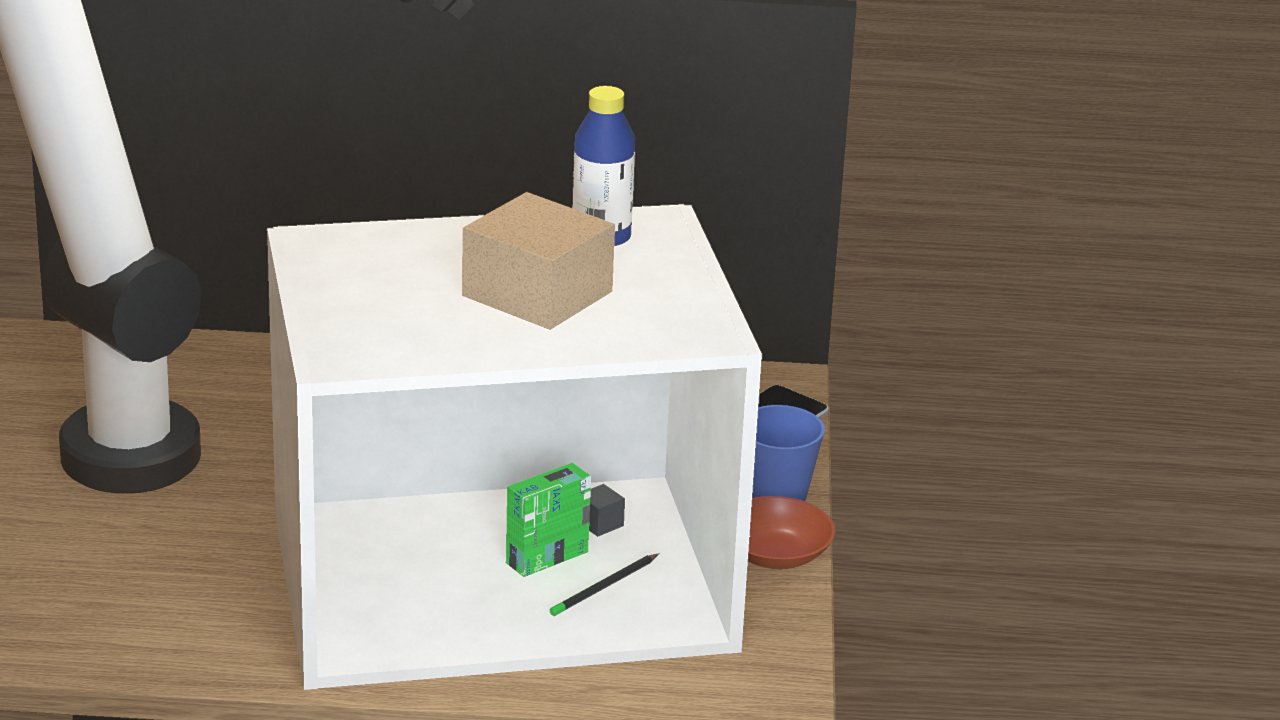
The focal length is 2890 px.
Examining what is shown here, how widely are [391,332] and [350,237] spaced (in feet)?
0.583

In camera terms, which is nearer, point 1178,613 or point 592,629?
point 592,629

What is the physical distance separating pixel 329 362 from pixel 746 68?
88.6 cm

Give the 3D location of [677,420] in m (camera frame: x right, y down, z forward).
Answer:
(0.035, 0.057, 2.709)

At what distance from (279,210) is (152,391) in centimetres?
52.9

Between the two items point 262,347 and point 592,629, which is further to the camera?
point 262,347

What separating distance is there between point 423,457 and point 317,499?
0.107 meters

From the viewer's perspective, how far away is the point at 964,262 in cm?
519.3

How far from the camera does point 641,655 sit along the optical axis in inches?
99.89

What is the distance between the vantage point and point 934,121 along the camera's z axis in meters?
5.718

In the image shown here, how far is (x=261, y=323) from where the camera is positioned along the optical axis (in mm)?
3292

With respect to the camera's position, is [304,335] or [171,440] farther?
[171,440]

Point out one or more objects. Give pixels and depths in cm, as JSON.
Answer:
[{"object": "pencil", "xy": [602, 584], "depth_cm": 260.8}, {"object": "cube", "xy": [605, 510], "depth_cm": 268.0}]

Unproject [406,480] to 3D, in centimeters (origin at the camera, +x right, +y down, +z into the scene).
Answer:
(-22.1, 11.4, 272.9)

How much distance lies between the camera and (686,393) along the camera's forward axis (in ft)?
8.729

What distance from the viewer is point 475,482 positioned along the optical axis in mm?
2746

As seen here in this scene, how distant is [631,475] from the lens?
2.777 metres

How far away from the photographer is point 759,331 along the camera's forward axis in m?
3.266
